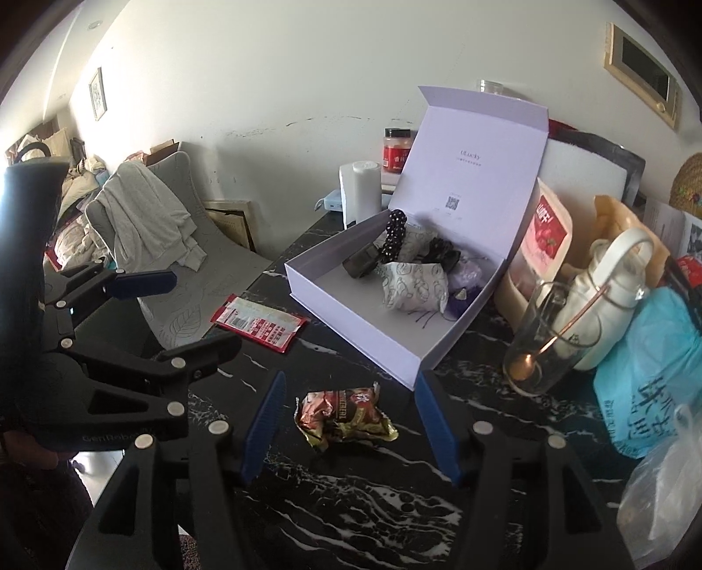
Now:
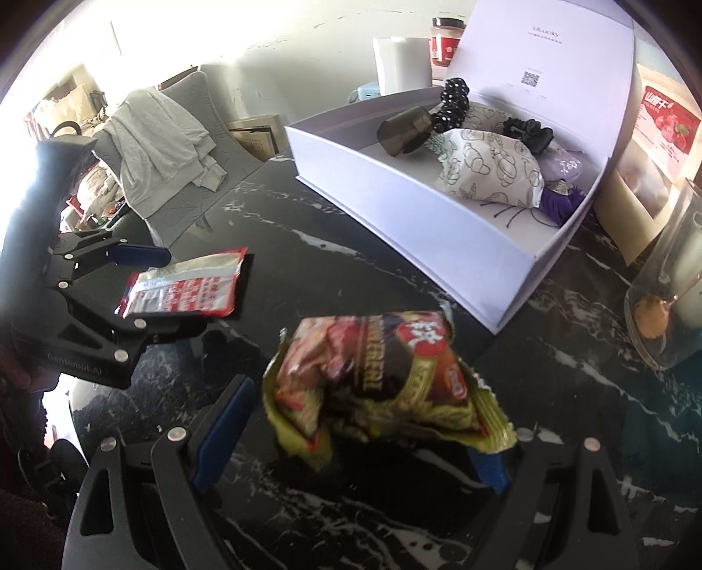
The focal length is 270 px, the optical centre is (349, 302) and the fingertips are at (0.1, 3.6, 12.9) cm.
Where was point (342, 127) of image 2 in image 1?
[318, 258]
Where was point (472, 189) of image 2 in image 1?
[402, 306]
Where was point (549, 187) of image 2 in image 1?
[453, 295]
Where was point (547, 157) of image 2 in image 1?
[455, 272]
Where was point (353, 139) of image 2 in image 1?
[327, 265]
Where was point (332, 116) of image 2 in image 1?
[312, 251]
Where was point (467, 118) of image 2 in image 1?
[403, 245]
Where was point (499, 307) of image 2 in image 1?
[411, 379]
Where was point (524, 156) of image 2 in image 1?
[437, 278]
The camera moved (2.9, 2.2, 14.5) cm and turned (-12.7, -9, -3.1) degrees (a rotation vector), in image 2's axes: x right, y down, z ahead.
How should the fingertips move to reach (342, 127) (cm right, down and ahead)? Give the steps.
In image 1: (318, 258)
Lens distortion: too large to triangulate
Depth by eye ≈ 22.8 cm
Right of the camera ≈ -0.8 cm
Down from the camera ≈ -17.4 cm
From the fingertips = (right, down, depth) − fingertips = (-0.8, -17.4, 22.8) − (0.1, 3.6, 12.9) = (-0.9, -21.0, 9.9) cm
If I closed now, would that point be between the fingertips? no
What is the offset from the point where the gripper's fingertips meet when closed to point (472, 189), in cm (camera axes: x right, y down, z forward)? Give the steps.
In image 1: (402, 306)
Lens distortion: too large to triangulate
Depth by eye ≈ 17.4 cm
Right of the camera ≈ 9.1 cm
Down from the camera ≈ -8.4 cm
From the fingertips = (right, down, depth) − fingertips = (9.1, -8.4, 17.4) − (0.1, 3.6, 12.9) = (9.0, -12.0, 4.5) cm
If I closed now, would that point be between the fingertips? no
